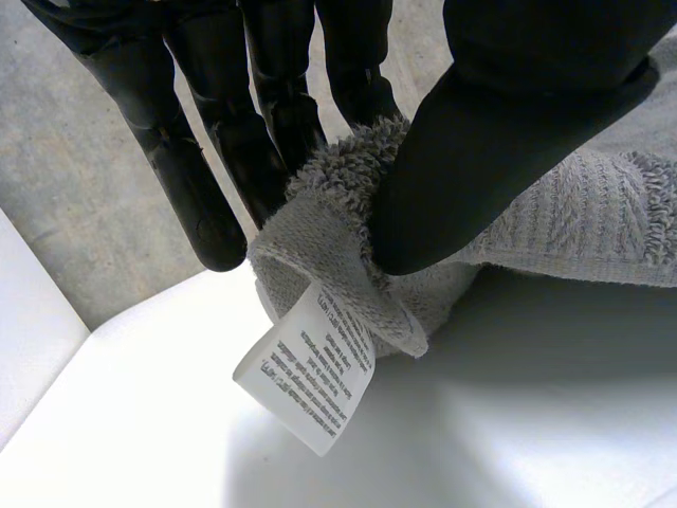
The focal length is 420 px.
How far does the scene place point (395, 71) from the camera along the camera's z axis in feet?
2.000

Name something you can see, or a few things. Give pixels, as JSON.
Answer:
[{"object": "white care label", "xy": [308, 384]}]

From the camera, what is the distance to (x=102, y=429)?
28.6cm

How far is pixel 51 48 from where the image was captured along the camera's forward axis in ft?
1.622

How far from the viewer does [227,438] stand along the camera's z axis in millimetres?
210

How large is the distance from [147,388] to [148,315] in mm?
215

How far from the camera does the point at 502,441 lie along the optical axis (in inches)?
5.43

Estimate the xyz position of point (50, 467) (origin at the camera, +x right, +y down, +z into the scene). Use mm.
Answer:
(-188, 137, 268)

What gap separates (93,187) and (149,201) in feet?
0.228

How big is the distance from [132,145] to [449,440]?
544 millimetres

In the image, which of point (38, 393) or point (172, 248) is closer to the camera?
point (38, 393)

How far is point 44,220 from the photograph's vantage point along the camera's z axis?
1.747ft

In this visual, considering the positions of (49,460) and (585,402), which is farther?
(49,460)

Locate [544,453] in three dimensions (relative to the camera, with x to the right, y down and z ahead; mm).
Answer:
(64, 61, 128)

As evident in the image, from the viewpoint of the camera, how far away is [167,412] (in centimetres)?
26.5

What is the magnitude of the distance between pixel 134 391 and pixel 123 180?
1.094ft

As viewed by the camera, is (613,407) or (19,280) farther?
(19,280)

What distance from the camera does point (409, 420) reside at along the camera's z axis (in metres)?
0.164
